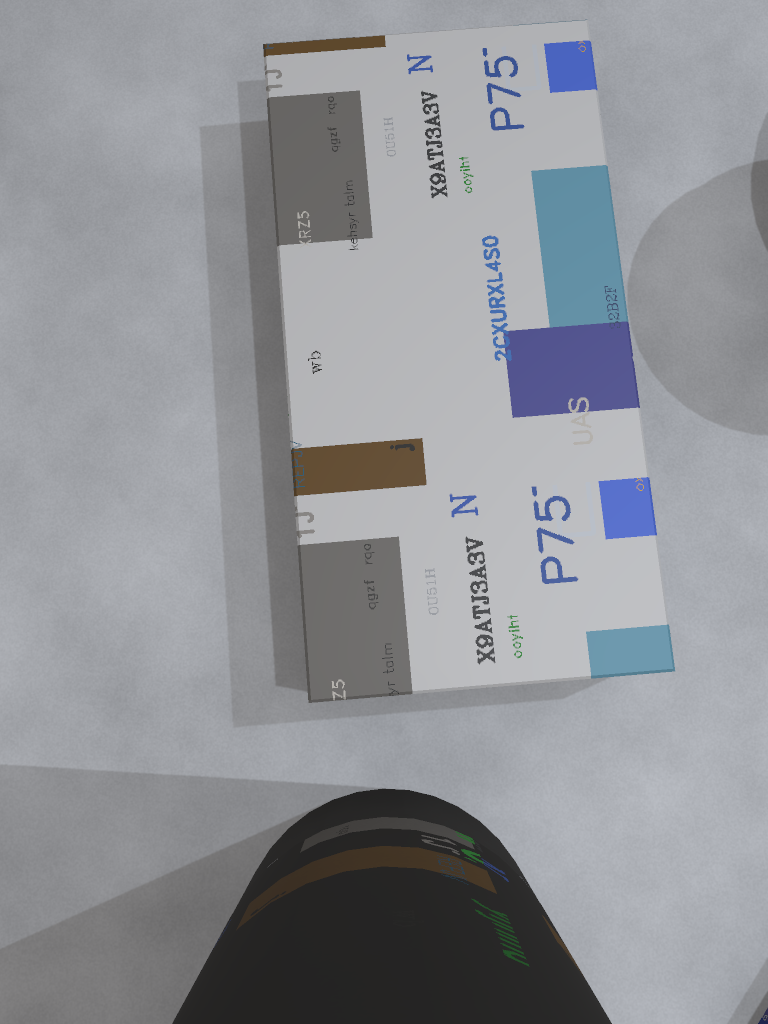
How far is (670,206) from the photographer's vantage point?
27.5 cm

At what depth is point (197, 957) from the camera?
240mm

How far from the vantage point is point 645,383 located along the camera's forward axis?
26.6 centimetres

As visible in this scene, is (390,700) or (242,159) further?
(242,159)

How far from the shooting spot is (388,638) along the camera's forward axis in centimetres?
21.8

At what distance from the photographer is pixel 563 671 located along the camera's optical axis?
216 millimetres

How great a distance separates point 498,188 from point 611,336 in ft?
0.175

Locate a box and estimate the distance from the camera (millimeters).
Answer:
[459, 366], 229 millimeters

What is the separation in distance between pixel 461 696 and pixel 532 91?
179mm

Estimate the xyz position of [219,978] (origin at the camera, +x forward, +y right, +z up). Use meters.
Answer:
(0.134, -0.027, -0.075)

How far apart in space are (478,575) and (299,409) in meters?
0.066

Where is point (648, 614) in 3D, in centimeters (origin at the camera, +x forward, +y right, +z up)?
(21.9, 6.9, -2.7)

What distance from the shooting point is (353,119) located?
240mm

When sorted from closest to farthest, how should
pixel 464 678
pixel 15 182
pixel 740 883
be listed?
1. pixel 464 678
2. pixel 740 883
3. pixel 15 182

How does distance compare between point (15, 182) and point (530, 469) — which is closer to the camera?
point (530, 469)

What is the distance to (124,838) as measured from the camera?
24.5 cm

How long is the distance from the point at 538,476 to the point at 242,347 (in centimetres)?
10.6

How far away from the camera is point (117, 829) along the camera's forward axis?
24.6 cm
